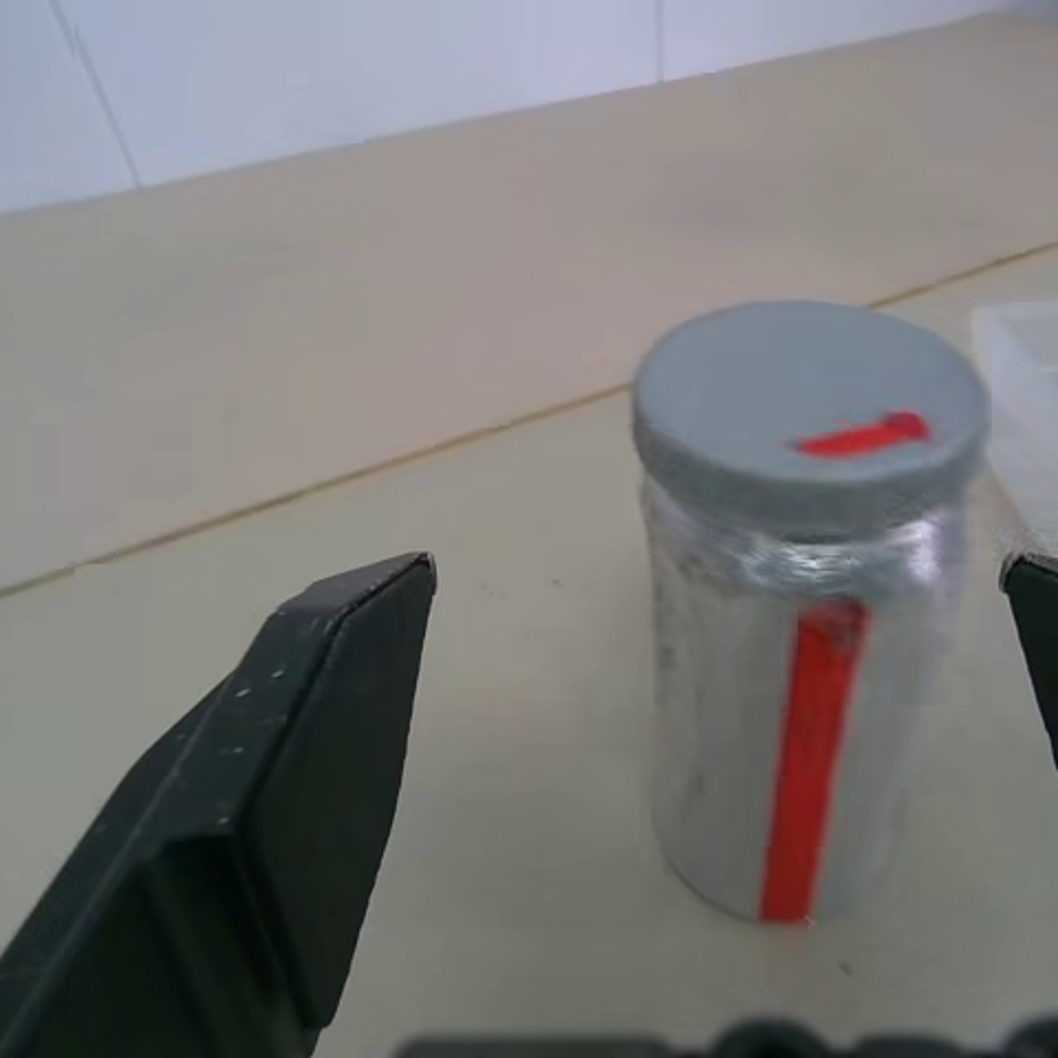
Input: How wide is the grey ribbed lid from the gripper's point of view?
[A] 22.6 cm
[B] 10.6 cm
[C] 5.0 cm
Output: [C]
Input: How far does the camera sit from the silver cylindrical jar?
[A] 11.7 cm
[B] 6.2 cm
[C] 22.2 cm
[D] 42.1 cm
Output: [A]
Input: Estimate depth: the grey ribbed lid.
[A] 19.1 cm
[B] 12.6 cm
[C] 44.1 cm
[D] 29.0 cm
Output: [B]
